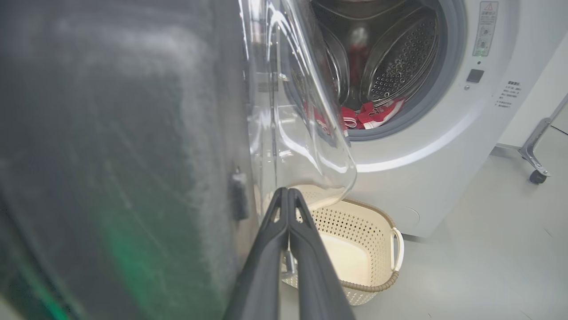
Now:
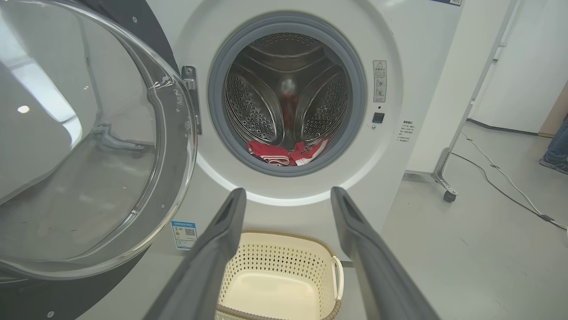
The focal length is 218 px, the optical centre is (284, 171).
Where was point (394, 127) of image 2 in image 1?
[494, 88]
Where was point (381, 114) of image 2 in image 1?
[480, 72]
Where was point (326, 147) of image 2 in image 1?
[401, 109]
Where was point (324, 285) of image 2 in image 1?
[378, 253]
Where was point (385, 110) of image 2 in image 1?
[486, 67]
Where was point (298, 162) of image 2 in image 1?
[366, 125]
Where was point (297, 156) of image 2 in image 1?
[365, 118]
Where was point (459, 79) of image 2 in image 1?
out of view
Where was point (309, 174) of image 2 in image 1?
[378, 139]
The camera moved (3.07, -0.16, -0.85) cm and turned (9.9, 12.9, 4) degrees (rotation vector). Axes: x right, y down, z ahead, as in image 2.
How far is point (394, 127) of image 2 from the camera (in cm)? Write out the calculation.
Same point in image 1: (494, 88)
Lens distortion: too large to triangulate
Depth ≈ 46.3 cm
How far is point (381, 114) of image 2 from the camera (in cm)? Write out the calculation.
Same point in image 1: (480, 72)
Lens distortion: too large to triangulate
Depth ≈ 46.4 cm
